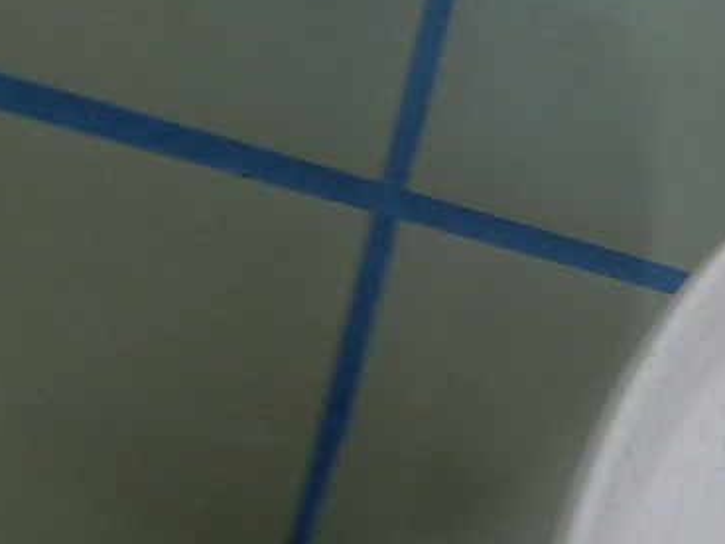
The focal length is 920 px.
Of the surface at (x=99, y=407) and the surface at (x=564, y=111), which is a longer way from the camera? The surface at (x=564, y=111).
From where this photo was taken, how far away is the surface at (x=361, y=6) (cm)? ~28.4 cm.
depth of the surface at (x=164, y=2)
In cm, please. ~26.3 cm.
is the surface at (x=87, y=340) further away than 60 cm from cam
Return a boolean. False
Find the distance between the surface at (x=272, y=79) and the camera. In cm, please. ~27.5 cm.
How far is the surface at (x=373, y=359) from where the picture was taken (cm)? ~29.0 cm.
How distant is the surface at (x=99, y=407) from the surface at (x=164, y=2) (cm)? ~11.4 cm.
